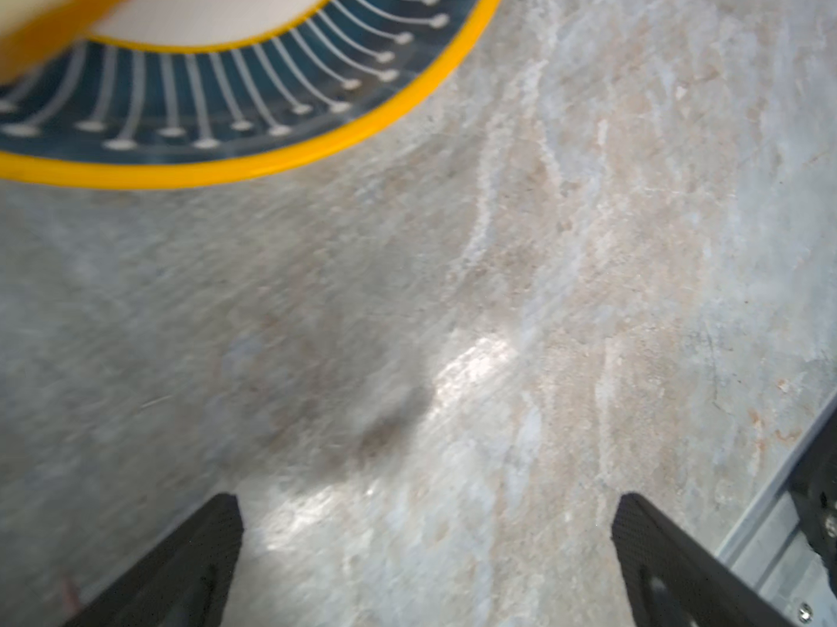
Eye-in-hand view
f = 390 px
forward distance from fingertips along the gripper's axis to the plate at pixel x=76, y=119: 2.6 centimetres
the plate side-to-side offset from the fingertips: Left: 7.4 centimetres
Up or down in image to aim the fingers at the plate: Up
